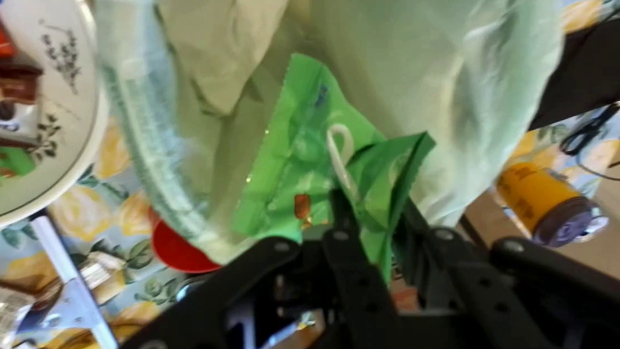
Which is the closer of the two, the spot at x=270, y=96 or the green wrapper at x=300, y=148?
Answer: the green wrapper at x=300, y=148
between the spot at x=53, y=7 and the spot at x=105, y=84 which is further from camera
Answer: the spot at x=53, y=7
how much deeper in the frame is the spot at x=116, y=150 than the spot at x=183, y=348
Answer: 14.3 inches
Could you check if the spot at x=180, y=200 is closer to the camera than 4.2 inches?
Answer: no
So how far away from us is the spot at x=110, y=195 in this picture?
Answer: 18.8 inches
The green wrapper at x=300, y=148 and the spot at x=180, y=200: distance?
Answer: 4.3 inches
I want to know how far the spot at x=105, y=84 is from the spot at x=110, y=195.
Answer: 12.1 inches
